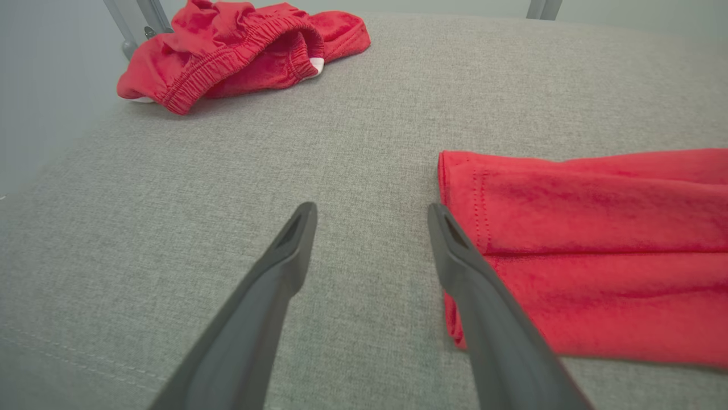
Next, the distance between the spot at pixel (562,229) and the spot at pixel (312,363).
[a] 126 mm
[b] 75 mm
[a]
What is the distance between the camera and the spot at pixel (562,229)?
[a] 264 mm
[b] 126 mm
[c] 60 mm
[b]
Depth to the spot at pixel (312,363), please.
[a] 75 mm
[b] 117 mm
[b]
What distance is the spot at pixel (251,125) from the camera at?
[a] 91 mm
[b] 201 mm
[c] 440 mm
[b]
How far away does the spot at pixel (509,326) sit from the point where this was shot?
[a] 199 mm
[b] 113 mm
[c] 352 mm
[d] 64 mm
[d]
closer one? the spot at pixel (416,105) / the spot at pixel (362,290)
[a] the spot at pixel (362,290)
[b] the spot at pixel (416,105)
[a]
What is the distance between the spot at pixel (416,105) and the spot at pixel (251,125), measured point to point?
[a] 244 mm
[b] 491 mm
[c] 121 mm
[c]
